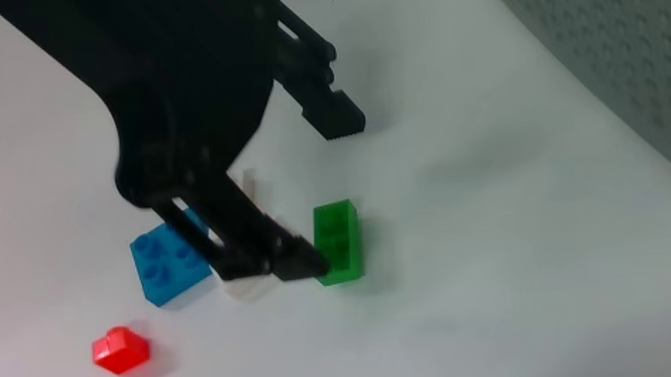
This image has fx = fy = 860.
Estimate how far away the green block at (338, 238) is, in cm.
35.0
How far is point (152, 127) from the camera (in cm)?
23.4
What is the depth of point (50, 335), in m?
0.38
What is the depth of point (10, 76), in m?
0.48
